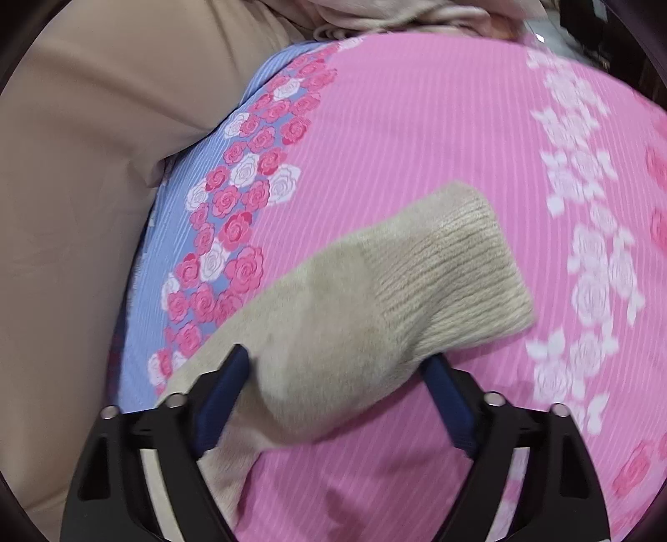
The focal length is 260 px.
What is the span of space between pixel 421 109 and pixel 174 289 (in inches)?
9.60

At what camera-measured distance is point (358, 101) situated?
6.39 inches

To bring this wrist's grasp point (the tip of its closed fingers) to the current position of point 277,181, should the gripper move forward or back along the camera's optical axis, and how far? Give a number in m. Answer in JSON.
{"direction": "forward", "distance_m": 0.043}

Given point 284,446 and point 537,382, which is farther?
point 284,446

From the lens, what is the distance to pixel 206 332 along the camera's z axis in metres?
0.166

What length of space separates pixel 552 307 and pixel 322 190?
0.136 m

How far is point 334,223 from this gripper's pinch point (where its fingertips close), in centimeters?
6.8

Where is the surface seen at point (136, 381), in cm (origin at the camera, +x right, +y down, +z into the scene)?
(-22.1, 11.2, 20.7)

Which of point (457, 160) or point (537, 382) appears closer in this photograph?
point (537, 382)

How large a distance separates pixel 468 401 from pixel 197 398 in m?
0.085

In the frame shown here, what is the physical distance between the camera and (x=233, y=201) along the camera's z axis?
0.194 m

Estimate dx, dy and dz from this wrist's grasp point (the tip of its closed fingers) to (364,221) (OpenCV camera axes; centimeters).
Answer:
(1.4, -6.7, 0.0)

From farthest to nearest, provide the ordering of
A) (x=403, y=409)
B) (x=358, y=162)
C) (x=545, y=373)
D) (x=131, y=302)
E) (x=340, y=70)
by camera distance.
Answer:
(x=131, y=302)
(x=340, y=70)
(x=358, y=162)
(x=403, y=409)
(x=545, y=373)

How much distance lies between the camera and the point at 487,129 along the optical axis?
0.361 feet

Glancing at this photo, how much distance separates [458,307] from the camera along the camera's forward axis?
0.280 ft

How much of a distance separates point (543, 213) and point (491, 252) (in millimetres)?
43

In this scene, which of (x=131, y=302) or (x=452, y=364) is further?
(x=131, y=302)

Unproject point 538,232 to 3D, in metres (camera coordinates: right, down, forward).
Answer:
(0.089, -0.021, 0.086)

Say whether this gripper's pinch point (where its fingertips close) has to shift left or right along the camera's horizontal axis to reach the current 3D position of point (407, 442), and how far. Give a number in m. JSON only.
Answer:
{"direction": "right", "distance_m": 0.029}

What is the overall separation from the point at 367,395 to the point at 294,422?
3.5 centimetres

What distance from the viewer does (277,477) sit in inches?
4.32

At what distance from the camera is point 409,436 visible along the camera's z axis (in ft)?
0.295

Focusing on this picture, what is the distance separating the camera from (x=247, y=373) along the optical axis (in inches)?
3.99

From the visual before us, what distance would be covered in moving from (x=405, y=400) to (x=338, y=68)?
278 mm

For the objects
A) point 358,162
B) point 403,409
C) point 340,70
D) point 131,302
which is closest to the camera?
point 403,409

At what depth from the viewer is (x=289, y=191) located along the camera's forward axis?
16.4 cm

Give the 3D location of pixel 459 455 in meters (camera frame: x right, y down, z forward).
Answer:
(0.049, 0.070, 0.077)
